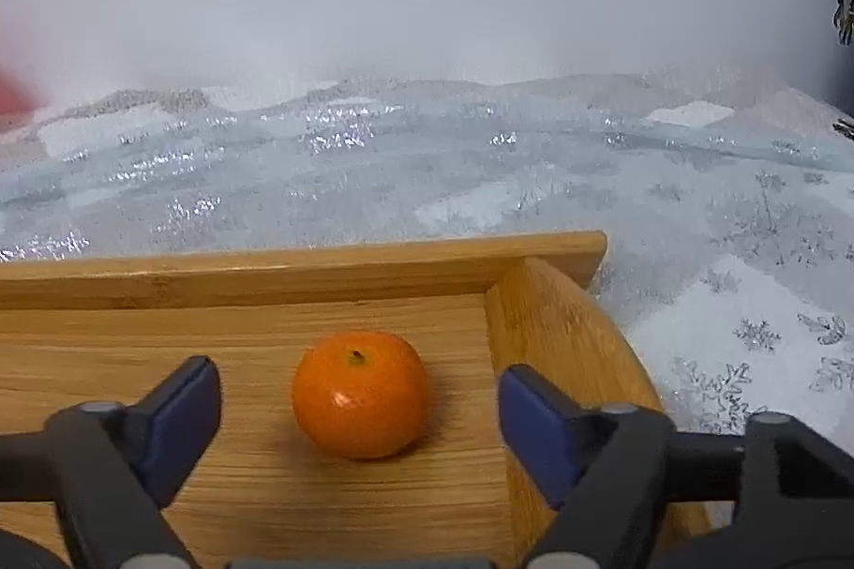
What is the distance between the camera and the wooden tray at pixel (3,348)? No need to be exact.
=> Maybe 0.23 m.
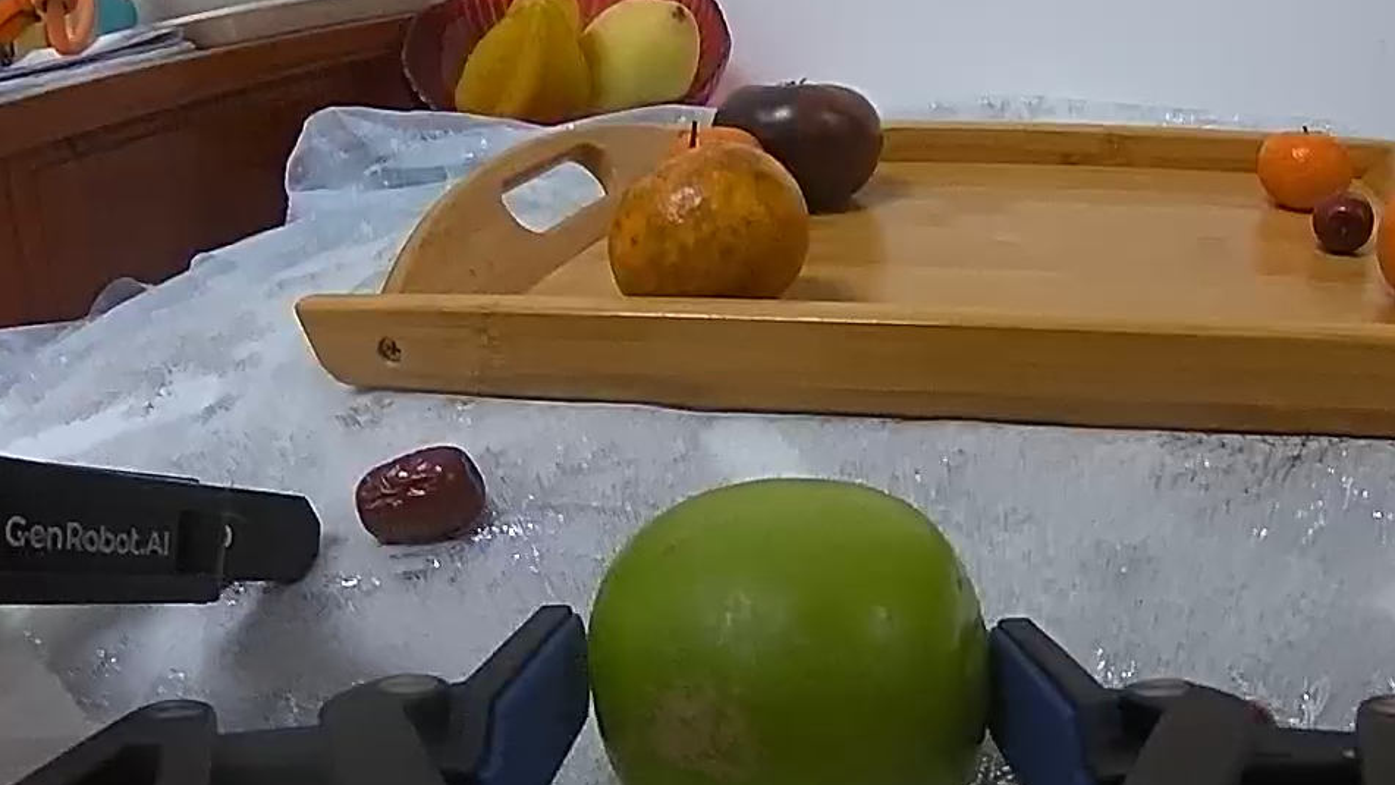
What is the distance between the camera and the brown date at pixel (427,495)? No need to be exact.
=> Maybe 0.22 m.
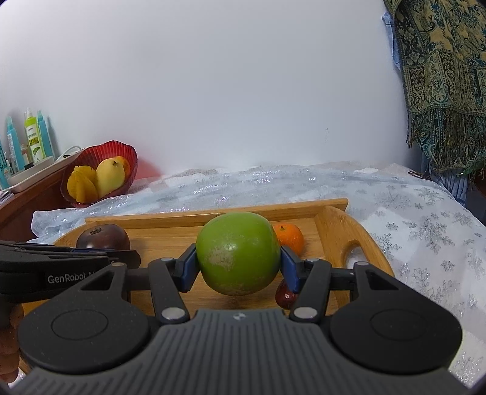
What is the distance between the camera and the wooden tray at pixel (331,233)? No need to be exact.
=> Maybe 0.21 m.
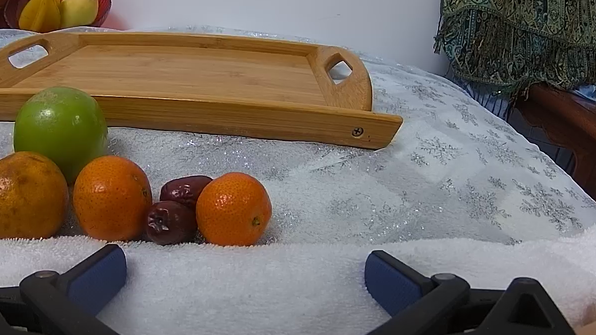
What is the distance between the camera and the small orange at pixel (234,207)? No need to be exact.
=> Maybe 0.16 m.
